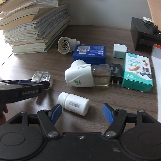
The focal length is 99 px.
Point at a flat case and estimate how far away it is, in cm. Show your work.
Pixel: (89, 53)
Edge pixels: (72, 54), (105, 55)
Span in the image = √((105 − 72)² + (55 − 54)²) = 33 px
Actual span ≈ 8.7 cm
Depth = focal length × actual span / span in the image = 99 × 8.7 / 33 = 26.1 cm
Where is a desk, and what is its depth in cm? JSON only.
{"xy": [21, 62], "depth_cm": 32.9}
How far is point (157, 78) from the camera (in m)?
0.21
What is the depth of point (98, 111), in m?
0.19
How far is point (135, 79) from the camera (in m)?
0.19
